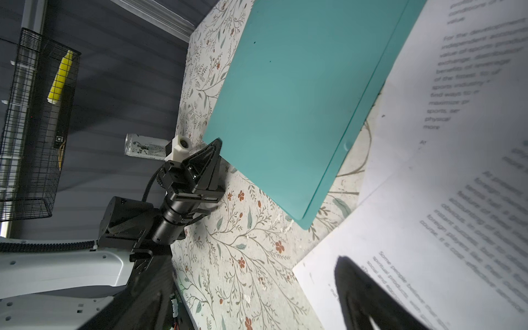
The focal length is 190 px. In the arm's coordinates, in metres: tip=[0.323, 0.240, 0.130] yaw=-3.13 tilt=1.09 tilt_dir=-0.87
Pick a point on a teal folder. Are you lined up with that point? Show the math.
Teal folder: pixel (316, 54)
Spot straight below the gripper: (352, 245)
Error right in the image ≈ -0.008 m
Error up in the image ≈ 0.199 m
Image right, in the arm's axes = (cos(yaw), sin(yaw)) = (cos(-3.13), sin(-3.13)) = (-1.000, -0.012)
Image up, in the arm's axes = (-sin(yaw), cos(yaw)) = (0.012, -1.000)
Move = error right × image right + error up × image up = -0.008 × (-1.000, -0.012) + 0.199 × (0.012, -1.000) = (0.010, -0.199) m
Goal = tip + move = (0.323, 0.240) + (0.010, -0.199) = (0.333, 0.041) m
Length of the move = √(0.010² + (-0.199)²) = 0.199 m
Lined up (within 0.02 m)? 0.199 ≥ 0.02, so no
